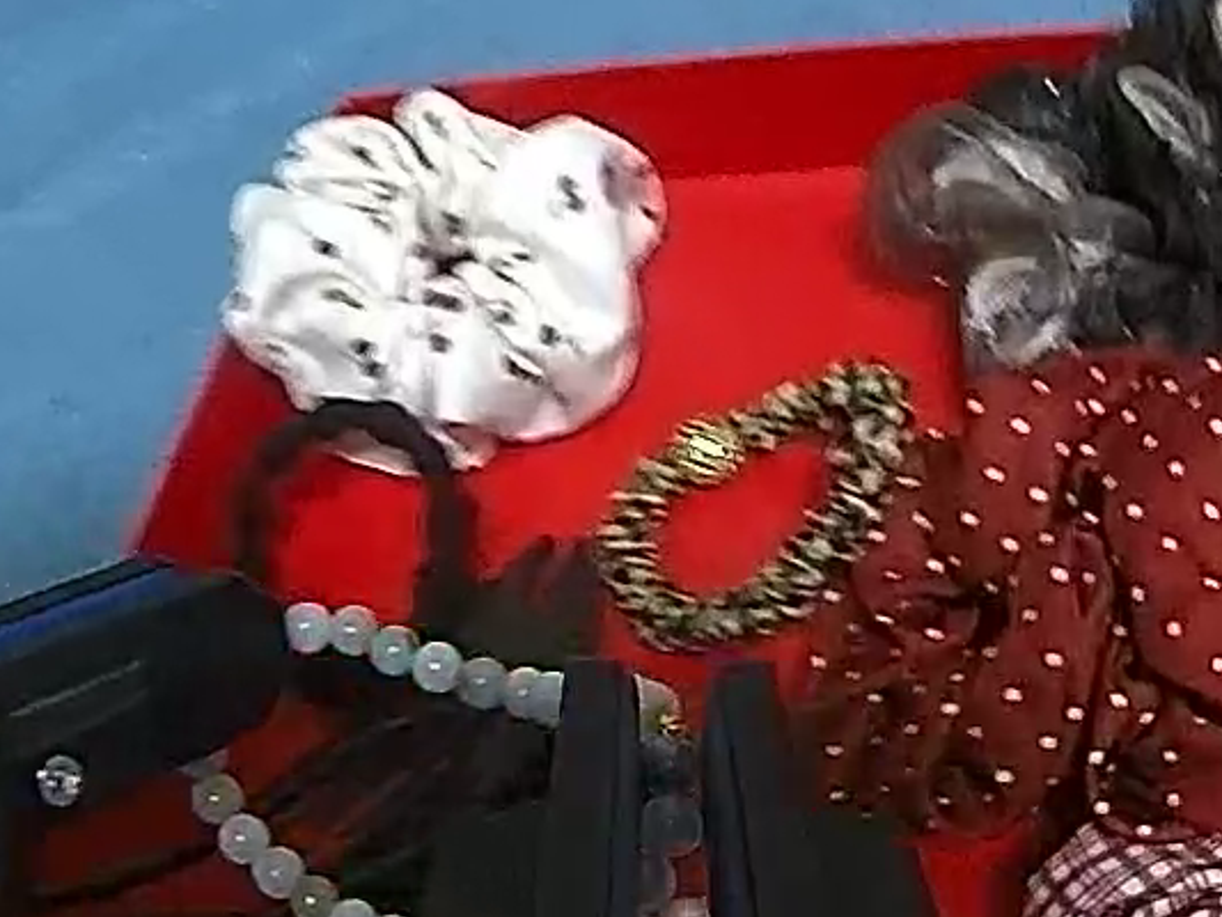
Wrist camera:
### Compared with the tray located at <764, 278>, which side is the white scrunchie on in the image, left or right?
Left.

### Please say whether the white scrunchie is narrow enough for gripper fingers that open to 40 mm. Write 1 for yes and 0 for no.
0

